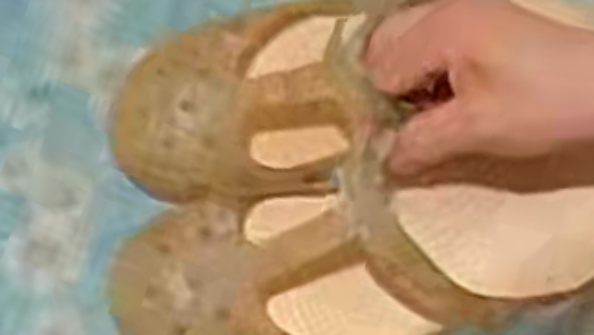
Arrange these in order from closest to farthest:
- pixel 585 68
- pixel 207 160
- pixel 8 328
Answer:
pixel 585 68, pixel 207 160, pixel 8 328

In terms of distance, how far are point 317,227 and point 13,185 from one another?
1.871 ft

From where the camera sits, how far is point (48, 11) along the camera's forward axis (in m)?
1.057

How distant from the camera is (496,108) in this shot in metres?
0.481

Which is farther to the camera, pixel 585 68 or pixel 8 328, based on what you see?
pixel 8 328

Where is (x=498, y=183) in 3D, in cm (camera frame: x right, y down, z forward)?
(9.5, 0.8, 55.1)

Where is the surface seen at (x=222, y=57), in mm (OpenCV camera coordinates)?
(-38, -55, 575)

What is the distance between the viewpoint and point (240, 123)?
0.551 m

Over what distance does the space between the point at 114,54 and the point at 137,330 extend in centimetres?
56.6

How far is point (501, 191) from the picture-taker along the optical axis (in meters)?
0.552

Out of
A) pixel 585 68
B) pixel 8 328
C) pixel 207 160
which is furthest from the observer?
pixel 8 328

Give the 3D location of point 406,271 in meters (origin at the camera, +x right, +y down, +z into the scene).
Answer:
(0.047, 0.045, 0.500)

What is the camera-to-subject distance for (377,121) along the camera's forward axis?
508 mm

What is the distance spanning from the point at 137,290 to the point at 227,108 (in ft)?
0.320

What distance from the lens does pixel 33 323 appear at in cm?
99.1

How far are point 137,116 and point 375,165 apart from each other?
5.22 inches

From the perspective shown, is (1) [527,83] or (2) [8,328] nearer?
(1) [527,83]

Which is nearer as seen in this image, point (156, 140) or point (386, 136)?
point (386, 136)

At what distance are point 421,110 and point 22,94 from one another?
2.019 feet

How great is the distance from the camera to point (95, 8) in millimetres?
1068

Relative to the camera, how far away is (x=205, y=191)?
0.560 meters

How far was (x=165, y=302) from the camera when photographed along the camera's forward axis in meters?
0.525

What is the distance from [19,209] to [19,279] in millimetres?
61
